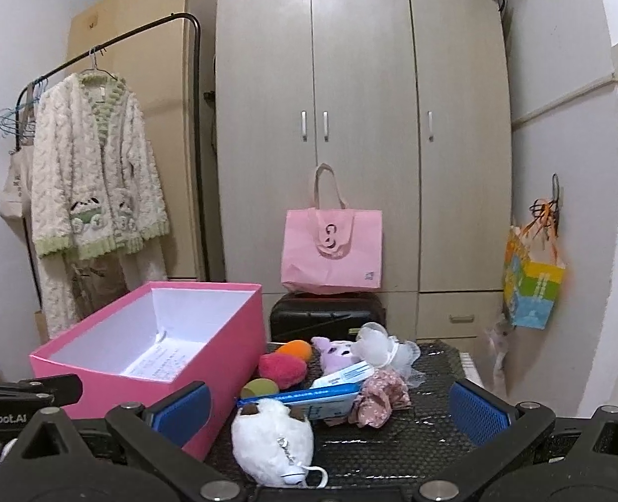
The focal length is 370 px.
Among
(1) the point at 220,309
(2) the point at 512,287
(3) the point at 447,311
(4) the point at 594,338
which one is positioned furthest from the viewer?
(3) the point at 447,311

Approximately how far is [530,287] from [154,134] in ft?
4.688

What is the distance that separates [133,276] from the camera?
1.372 m

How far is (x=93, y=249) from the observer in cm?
105.1

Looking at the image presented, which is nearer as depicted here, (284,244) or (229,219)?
(284,244)

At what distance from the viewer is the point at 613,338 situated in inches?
23.24

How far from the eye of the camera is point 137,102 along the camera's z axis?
123.2 centimetres

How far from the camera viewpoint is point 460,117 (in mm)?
1152

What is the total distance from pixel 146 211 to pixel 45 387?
1.222 m

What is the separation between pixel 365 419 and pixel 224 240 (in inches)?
41.23

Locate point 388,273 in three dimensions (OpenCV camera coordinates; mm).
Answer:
(279, 77, 1283)

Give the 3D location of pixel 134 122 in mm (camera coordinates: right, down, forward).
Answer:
(-644, -495, 1216)

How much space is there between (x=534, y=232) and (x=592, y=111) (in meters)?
0.392

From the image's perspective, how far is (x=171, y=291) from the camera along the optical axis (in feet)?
1.916

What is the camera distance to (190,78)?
4.417 ft

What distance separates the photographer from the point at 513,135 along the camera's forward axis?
3.940 feet

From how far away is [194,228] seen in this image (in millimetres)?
1443

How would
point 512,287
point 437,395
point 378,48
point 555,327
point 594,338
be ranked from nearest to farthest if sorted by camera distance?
1. point 437,395
2. point 594,338
3. point 555,327
4. point 512,287
5. point 378,48

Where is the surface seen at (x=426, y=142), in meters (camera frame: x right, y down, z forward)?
(0.391, -0.377, 1.184)

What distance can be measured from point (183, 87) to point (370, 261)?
1.003 meters

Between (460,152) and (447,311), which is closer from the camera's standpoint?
(460,152)

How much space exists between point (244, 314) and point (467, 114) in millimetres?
1077

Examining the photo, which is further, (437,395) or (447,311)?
(447,311)
